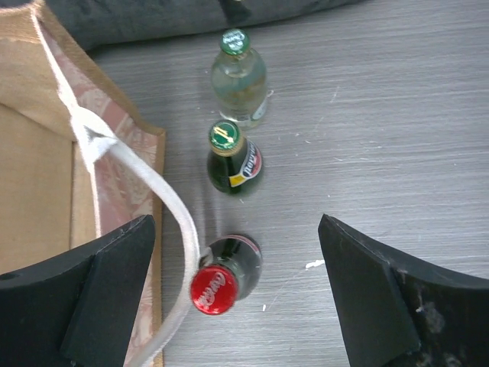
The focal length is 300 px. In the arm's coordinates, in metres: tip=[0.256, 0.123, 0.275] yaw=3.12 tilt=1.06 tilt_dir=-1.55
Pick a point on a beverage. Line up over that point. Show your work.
Beverage: pixel (228, 274)
Going straight down, the gripper lands at: (254, 236)
Offset right in the image: about -0.007 m
Offset up in the image: about -0.027 m
Image right, in the arm's axes = (cos(yaw), sin(yaw)) = (cos(3.12), sin(3.12)) = (-1.000, 0.022)
Image up, in the arm's axes = (-sin(yaw), cos(yaw)) = (-0.022, -1.000)
Move = offset right * image right + offset up * image up = -0.007 * (-1.000, 0.022) + (-0.027) * (-0.022, -1.000) = (0.008, 0.027) m
New position = tip + move = (0.256, 0.123) + (0.008, 0.027) = (0.264, 0.150) m
Distance to move = sqrt(0.008^2 + 0.027^2) = 0.028 m
Lined up to begin with (within 0.02 m)? 0.028 >= 0.02, so no
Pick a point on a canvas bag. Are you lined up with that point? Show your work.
Canvas bag: pixel (72, 187)
Going straight down, the gripper lands at: (254, 236)
Offset right in the image: about -0.264 m
Offset up in the image: about 0.069 m
Image right, in the arm's axes = (cos(yaw), sin(yaw)) = (cos(3.12), sin(3.12)) = (-1.000, 0.022)
Image up, in the arm's axes = (-sin(yaw), cos(yaw)) = (-0.022, -1.000)
Move = offset right * image right + offset up * image up = -0.264 * (-1.000, 0.022) + 0.069 * (-0.022, -1.000) = (0.262, -0.075) m
New position = tip + move = (0.256, 0.123) + (0.262, -0.075) = (0.518, 0.048) m
Distance to move = sqrt(0.262^2 + (-0.075)^2) = 0.273 m
Lined up (within 0.02 m)? 0.273 >= 0.02, so no
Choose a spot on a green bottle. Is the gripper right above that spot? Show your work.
Green bottle: pixel (238, 74)
Going straight down, the gripper lands at: (254, 236)
Offset right in the image: about -0.009 m
Offset up in the image: about 0.157 m
Image right, in the arm's axes = (cos(yaw), sin(yaw)) = (cos(3.12), sin(3.12)) = (-1.000, 0.022)
Image up, in the arm's axes = (-sin(yaw), cos(yaw)) = (-0.022, -1.000)
Move = offset right * image right + offset up * image up = -0.009 * (-1.000, 0.022) + 0.157 * (-0.022, -1.000) = (0.006, -0.157) m
New position = tip + move = (0.256, 0.123) + (0.006, -0.157) = (0.262, -0.034) m
Distance to move = sqrt(0.006^2 + (-0.157)^2) = 0.157 m
Lined up (within 0.02 m)? 0.157 >= 0.02, so no
